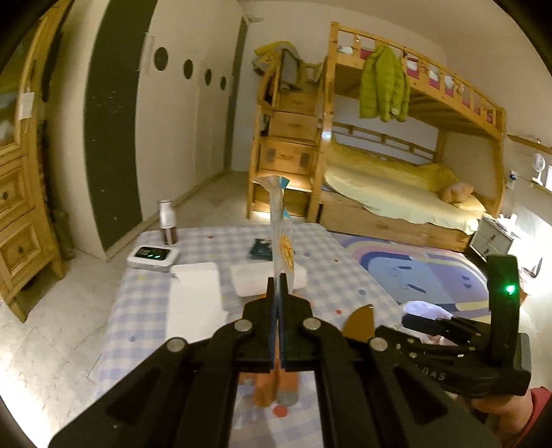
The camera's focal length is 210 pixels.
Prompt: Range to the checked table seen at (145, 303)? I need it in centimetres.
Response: Roughly 25.7 centimetres from the viewpoint.

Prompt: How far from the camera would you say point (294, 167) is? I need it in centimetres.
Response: 165.4 centimetres, roughly.

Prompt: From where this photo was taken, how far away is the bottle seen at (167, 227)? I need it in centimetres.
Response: The camera is 37.5 centimetres from the bottle seen at (167, 227).

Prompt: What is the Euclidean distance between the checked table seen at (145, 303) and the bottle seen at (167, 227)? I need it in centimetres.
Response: Close to 16.5 centimetres.

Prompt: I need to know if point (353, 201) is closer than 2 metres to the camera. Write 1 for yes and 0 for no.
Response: 1

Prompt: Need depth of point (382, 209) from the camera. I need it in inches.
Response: Somewhere near 52.1 inches.

